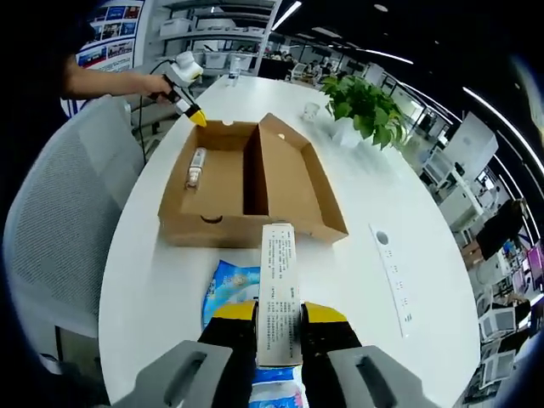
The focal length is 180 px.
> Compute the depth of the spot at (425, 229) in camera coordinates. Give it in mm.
498 mm
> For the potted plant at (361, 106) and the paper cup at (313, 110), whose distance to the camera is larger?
the paper cup
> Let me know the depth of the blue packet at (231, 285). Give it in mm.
226 mm
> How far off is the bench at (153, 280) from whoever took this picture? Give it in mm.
219 mm
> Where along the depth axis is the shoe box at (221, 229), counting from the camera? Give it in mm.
241 mm
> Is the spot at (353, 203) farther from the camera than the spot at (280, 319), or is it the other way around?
the spot at (353, 203)
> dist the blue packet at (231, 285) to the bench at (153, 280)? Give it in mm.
134 mm
